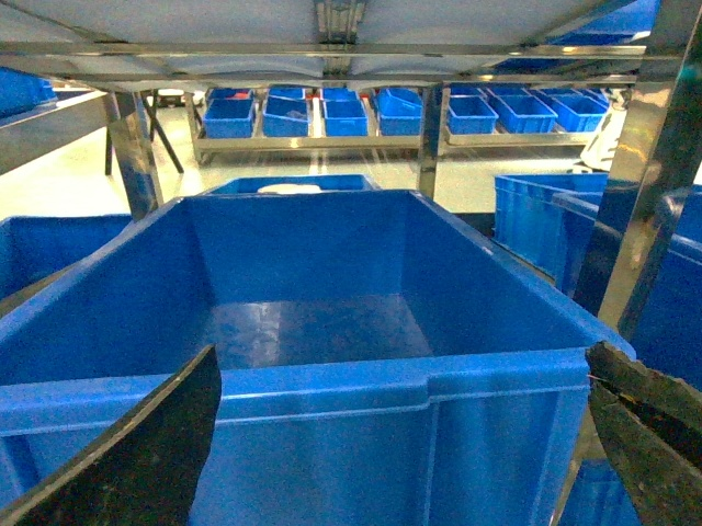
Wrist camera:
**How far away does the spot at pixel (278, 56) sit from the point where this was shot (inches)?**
19.4 inches.

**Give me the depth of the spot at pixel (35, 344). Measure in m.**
0.270 meters.

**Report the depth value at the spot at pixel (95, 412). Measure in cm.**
19.1 centimeters.

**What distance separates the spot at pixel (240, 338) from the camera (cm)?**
59.1 centimeters.

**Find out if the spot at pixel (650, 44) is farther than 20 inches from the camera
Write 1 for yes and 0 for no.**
0

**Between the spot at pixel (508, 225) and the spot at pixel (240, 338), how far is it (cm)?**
67.5 centimeters.

